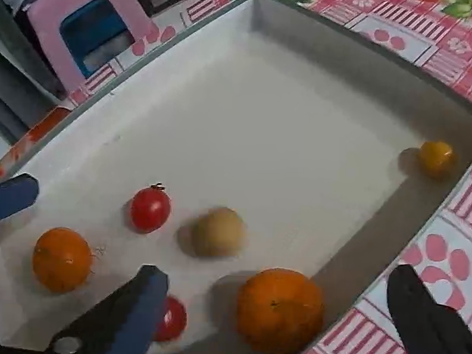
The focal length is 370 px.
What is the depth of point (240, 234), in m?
0.189
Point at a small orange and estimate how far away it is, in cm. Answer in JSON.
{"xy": [61, 252], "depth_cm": 17.3}
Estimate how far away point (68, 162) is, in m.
0.242
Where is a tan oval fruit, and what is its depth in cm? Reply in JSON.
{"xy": [219, 231], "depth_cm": 18.3}
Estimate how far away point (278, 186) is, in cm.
20.9
